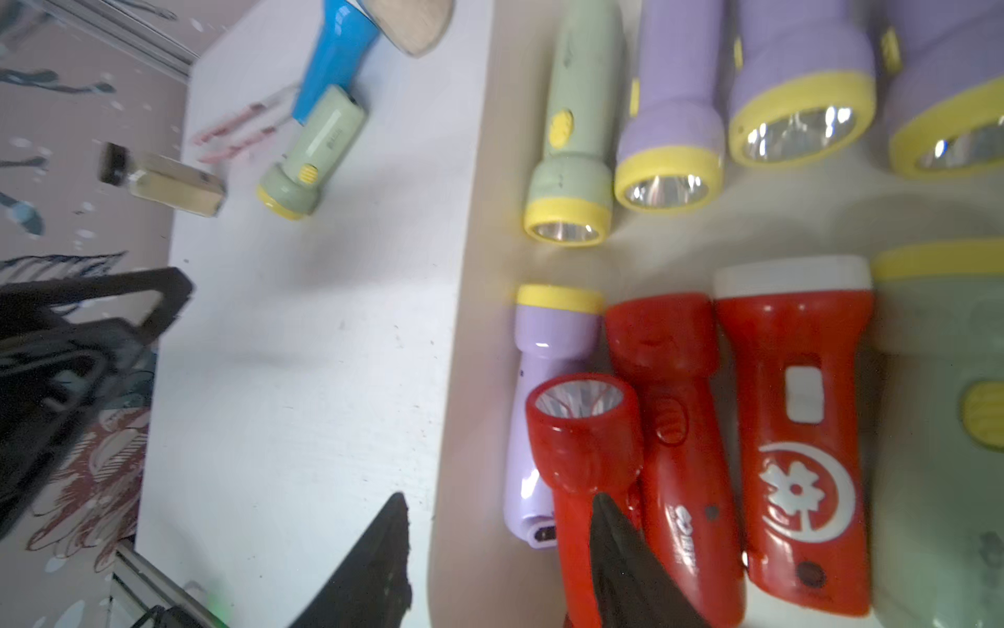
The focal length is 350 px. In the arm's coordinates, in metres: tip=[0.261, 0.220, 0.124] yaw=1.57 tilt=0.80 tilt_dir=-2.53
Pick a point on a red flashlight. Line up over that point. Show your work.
Red flashlight: pixel (583, 424)
Spot straight below the gripper: (564, 471)
Offset right in the picture ≈ 0.009 m
Offset up in the picture ≈ 0.018 m
Picture right, in the arm's axes = (cos(yaw), sin(yaw)) = (cos(1.57), sin(1.57)) = (0.001, 1.000)
Picture up, in the arm's axes = (-sin(yaw), cos(yaw)) = (-1.000, 0.001)
Move = offset right * picture right + offset up * picture up = 0.009 * (0.001, 1.000) + 0.018 * (-1.000, 0.001) = (-0.018, 0.009) m
Goal = tip + move = (0.261, 0.220) + (-0.018, 0.009) = (0.243, 0.229) m
Length of the move = sqrt((-0.018)^2 + 0.009^2) = 0.02012 m
Lined up before moving (within 0.02 m)? 0.02012 >= 0.02, so no
